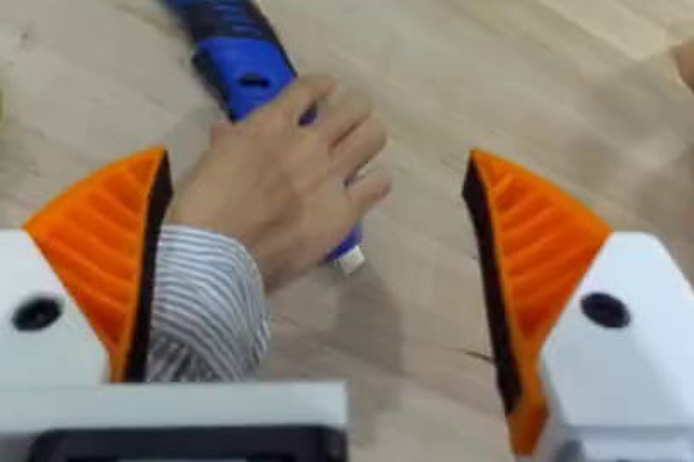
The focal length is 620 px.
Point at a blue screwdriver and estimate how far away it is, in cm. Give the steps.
Position in the image: (224, 29)
Edges: (193, 50), (256, 9)
Apparent size = √((256 − 193)² + (50 − 9)²) = 75 px
Physical size ≈ 4.0 cm
Distance = focal length × physical size ÷ apparent size = 620 × 4.0 ÷ 75 = 33.1 cm
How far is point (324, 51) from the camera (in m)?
0.374
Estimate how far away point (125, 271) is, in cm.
13.6
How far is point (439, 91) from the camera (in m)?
0.409
